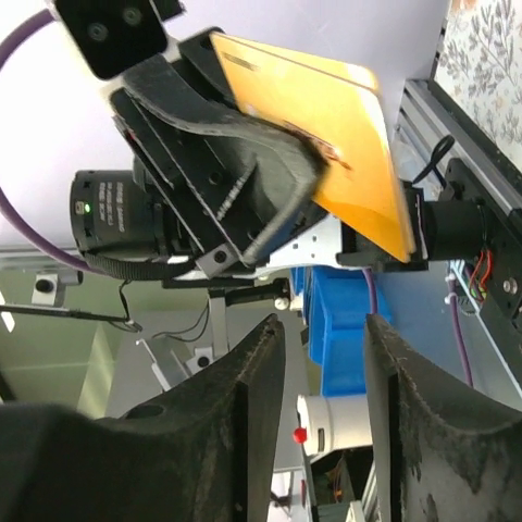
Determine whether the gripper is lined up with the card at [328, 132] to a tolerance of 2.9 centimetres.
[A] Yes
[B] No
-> B
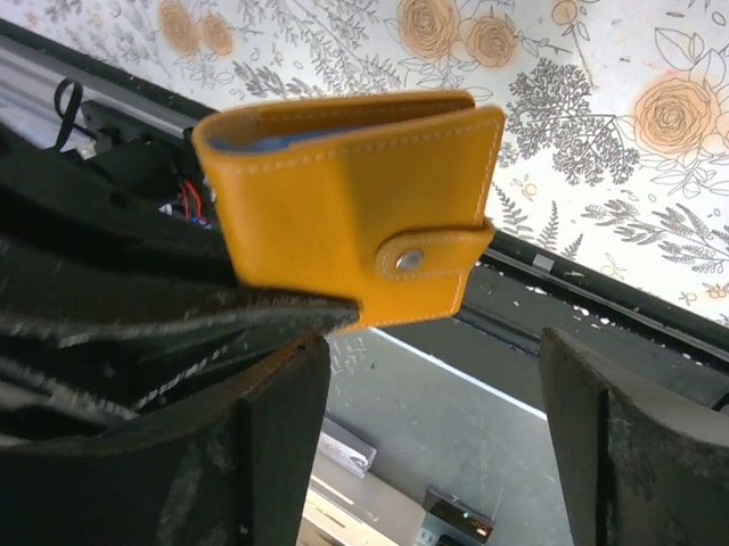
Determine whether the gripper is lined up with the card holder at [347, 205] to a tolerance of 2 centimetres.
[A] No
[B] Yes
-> A
